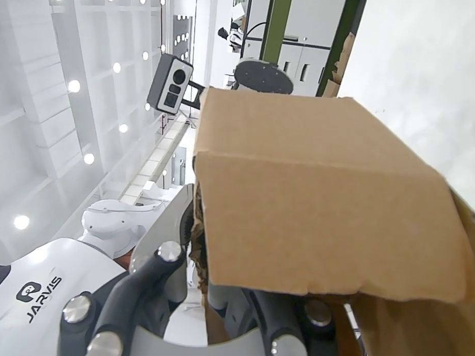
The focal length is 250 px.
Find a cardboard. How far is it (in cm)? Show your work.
Location: (314, 199)
Opposite edges: (200, 187), (454, 205)
Size in the image = sqrt((454 - 200)^2 + (205 - 187)^2) = 255 px
Physical size ≈ 7.3 cm
Distance from the camera = focal length * physical size / size in the image = 250 * 7.3 / 255 = 7.2 cm
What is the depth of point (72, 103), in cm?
456.9
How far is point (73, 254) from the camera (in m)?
0.438
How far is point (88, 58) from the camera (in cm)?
437.7
